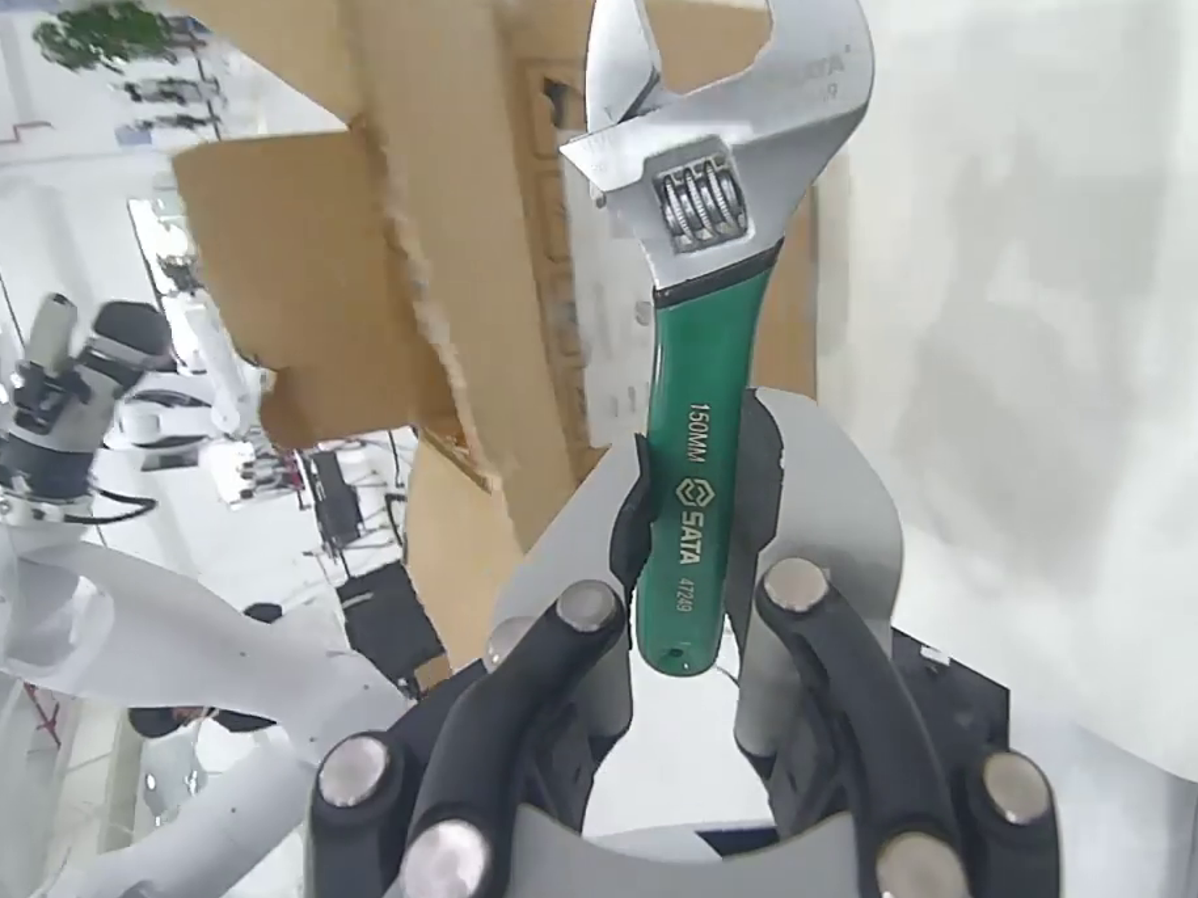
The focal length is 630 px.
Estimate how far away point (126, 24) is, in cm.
434.5
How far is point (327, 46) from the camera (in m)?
0.328
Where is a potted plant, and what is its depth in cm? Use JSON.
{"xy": [101, 32], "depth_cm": 431.7}
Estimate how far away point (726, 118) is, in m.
0.104
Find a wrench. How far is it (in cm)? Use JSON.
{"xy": [724, 211], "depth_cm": 10.8}
